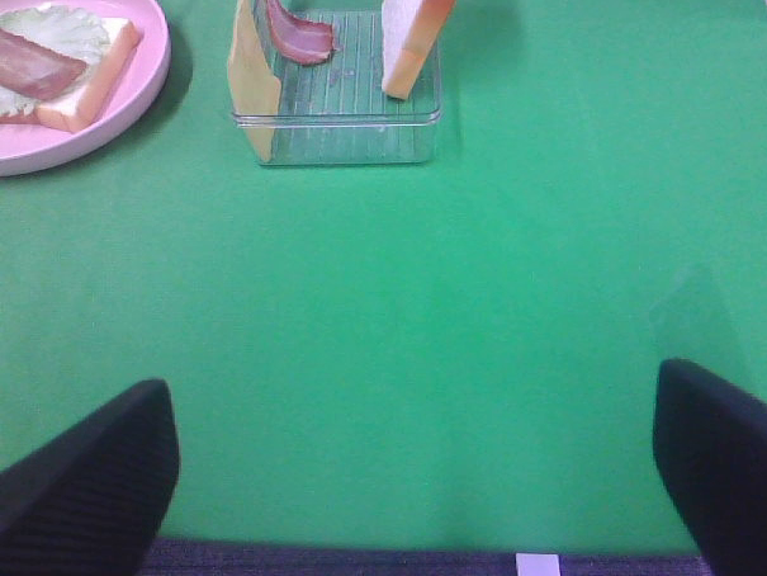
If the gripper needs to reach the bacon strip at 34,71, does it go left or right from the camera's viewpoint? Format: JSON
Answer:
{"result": "left"}
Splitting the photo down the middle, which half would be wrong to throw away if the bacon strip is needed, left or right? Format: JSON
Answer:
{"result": "left"}
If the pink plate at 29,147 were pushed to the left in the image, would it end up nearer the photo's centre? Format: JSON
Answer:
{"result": "no"}
